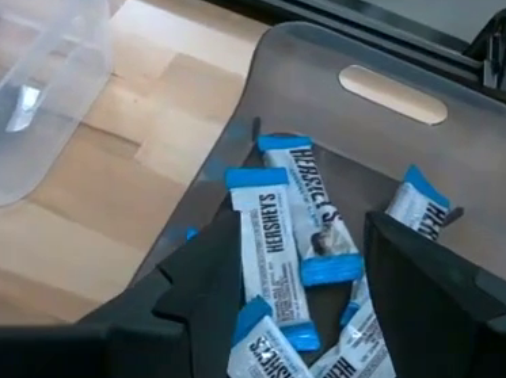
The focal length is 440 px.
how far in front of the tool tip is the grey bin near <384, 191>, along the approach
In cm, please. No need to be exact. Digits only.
14
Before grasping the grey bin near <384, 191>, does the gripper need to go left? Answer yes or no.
no
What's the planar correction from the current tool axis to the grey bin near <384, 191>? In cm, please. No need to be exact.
6 right, 5 down
